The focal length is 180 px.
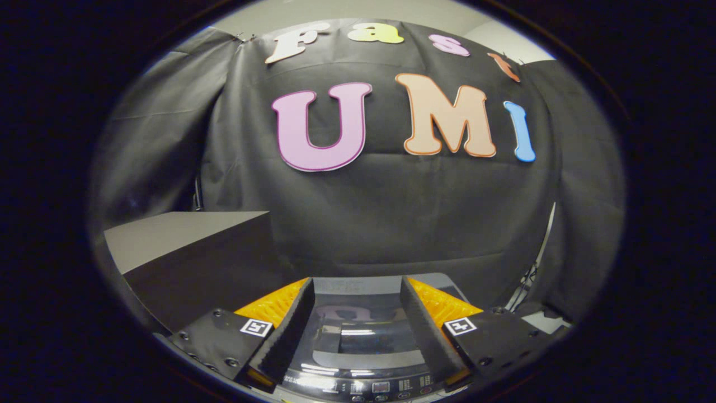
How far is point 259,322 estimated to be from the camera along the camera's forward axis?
63 millimetres

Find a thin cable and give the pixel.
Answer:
[530,276]

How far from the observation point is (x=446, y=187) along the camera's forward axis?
0.502 metres

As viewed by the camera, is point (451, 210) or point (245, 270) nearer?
point (245, 270)

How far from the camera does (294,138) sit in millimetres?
479

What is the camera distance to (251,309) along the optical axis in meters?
0.080

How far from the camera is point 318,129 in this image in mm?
475

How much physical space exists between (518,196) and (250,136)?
980mm

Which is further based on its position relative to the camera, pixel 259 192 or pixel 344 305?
pixel 259 192

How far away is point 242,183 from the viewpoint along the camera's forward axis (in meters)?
0.505

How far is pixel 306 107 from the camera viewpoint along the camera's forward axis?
45.7cm

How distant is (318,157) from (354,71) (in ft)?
1.181

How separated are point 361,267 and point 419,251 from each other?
19.3 centimetres

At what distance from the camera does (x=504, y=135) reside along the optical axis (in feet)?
1.517

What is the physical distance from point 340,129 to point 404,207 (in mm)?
317

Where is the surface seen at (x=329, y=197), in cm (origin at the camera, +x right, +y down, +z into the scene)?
(-9.1, -3.6, 51.4)

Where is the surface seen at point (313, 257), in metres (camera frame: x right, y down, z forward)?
(-0.151, 0.177, 0.549)

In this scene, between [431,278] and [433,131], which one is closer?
[431,278]
